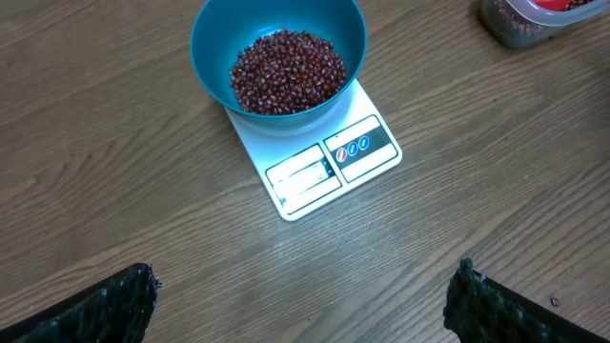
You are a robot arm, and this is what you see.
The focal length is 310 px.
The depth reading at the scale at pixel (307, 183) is 339 mm.
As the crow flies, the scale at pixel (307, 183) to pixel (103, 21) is 381 mm.
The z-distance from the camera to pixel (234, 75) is 348 mm.
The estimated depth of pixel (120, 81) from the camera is 407 mm.
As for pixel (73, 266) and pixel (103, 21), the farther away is pixel (103, 21).
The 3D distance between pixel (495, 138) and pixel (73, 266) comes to 505 mm.
